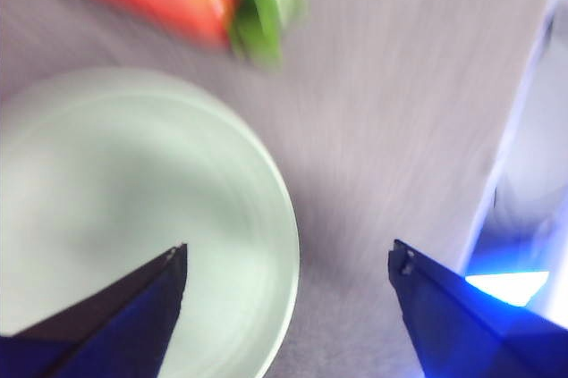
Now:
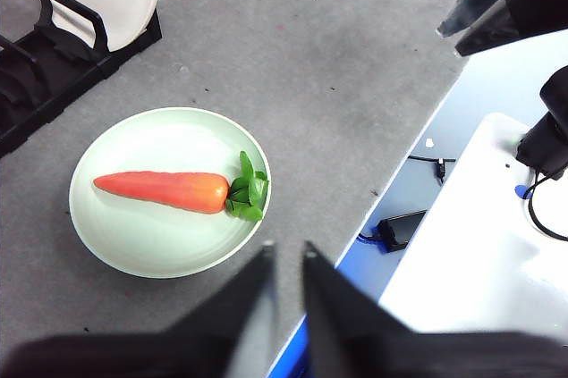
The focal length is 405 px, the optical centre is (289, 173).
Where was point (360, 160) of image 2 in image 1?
[446, 95]
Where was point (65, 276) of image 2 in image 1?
out of view
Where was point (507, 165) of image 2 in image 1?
out of view
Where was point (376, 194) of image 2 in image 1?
[492, 161]
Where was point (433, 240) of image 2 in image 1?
out of view
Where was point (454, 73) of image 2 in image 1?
out of view
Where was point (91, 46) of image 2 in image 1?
out of view
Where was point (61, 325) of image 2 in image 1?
out of view
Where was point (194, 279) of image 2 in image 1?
out of view
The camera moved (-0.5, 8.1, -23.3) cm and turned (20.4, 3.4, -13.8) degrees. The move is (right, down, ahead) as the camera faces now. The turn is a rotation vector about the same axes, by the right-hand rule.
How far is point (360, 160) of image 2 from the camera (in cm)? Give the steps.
Same point in image 1: (446, 95)
Lens distortion: small
Without the rotation = (446, 95) rotated by (-20.4, -3.4, 13.8) degrees = (417, 276)
Shift in y = 276 - 160 = 116 px
Pixels from centre = 276 - 173 = 103 px
Depth = (focal length · move down - pixels from centre · move ahead) / shift = (405 · 8.1 - 103 · (-23.3)) / 116 = (3280.5 - (-2399.9)) / 116 = 5680.4 / 116 = 49.0 cm
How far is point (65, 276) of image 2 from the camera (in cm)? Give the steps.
Same point in image 1: out of view, so can't triangulate
Depth by eye ≈ 38.7 cm
